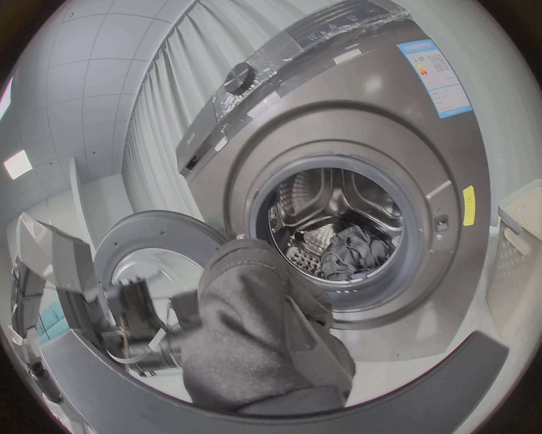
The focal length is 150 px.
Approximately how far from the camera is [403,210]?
157mm

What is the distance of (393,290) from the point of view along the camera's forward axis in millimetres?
199

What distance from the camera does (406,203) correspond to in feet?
0.500

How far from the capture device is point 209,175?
31.5cm

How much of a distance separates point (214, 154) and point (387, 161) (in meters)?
0.305

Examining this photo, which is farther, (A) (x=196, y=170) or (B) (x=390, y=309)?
(A) (x=196, y=170)

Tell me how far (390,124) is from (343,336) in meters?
0.453

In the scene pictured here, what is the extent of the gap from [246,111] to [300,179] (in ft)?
1.151

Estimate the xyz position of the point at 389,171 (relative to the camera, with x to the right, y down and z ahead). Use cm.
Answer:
(15.3, -5.8, 15.4)

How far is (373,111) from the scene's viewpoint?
0.134 metres

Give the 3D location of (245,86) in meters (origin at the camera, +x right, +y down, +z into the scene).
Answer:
(-0.042, -0.207, 0.185)

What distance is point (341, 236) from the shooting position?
40.2 centimetres

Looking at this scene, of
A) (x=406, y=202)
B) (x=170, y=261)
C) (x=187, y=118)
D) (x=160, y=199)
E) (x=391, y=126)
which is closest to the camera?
(x=391, y=126)

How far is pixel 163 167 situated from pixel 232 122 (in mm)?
1615

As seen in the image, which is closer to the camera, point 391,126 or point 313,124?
point 391,126

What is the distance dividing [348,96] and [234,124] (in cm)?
18.8

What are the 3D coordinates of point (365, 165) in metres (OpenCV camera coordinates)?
(0.124, -0.066, 0.166)

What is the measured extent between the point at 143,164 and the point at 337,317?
2549 millimetres

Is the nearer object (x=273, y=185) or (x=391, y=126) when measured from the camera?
(x=391, y=126)

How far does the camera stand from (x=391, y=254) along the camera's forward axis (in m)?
0.269

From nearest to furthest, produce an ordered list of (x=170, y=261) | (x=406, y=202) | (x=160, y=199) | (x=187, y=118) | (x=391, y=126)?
(x=391, y=126), (x=406, y=202), (x=170, y=261), (x=187, y=118), (x=160, y=199)

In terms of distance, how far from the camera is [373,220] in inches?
16.76

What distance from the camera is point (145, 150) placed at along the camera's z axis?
146.1 centimetres
